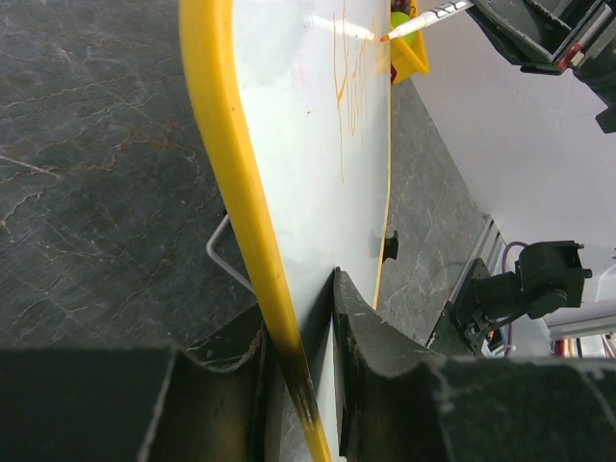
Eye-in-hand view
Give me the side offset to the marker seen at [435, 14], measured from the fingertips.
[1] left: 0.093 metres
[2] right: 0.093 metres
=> 2
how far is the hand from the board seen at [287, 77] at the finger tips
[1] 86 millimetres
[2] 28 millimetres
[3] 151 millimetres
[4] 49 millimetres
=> 1
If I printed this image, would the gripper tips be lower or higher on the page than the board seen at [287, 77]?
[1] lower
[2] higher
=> 1
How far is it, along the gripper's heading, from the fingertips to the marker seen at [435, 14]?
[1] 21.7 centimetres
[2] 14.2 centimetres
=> 1
